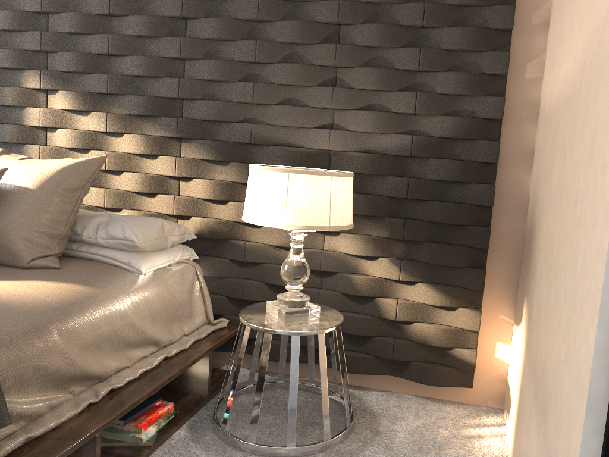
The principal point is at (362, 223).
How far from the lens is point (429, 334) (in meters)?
2.53

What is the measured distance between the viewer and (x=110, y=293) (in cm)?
202

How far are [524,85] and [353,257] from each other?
45.1 inches

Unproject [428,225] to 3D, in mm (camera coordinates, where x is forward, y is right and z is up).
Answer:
(2496, 317, -12)

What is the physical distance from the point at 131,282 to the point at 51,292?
0.34m

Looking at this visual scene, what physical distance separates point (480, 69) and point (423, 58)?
0.26 meters

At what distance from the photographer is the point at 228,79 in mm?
2593

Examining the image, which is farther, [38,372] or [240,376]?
[240,376]

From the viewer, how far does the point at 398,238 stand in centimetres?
251

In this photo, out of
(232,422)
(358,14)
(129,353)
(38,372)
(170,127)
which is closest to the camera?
(38,372)

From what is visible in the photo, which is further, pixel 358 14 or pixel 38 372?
pixel 358 14

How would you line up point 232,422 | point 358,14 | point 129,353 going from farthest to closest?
point 358,14
point 232,422
point 129,353

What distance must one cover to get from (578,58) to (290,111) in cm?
139

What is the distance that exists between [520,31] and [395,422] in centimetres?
187

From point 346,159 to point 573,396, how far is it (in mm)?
1623

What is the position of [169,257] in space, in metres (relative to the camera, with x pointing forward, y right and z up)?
(2.46, -0.91, -0.16)

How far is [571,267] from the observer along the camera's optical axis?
53.2 inches

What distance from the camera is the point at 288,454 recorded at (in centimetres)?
202

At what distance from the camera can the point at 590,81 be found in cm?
135

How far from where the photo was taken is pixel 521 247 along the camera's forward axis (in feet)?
8.18

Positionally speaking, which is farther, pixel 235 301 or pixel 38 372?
pixel 235 301

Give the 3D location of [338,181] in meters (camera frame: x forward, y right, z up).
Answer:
(2.03, -0.09, 0.16)

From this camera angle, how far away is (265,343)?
2062 mm
